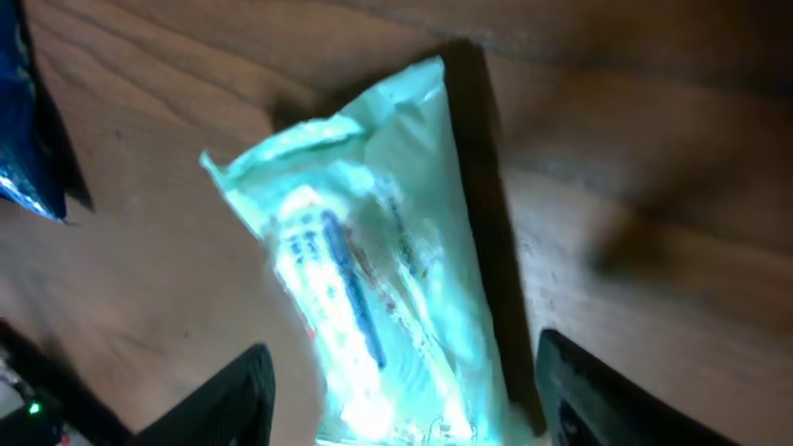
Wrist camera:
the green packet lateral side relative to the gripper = left
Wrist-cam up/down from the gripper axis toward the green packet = up
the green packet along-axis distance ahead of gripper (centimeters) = 2
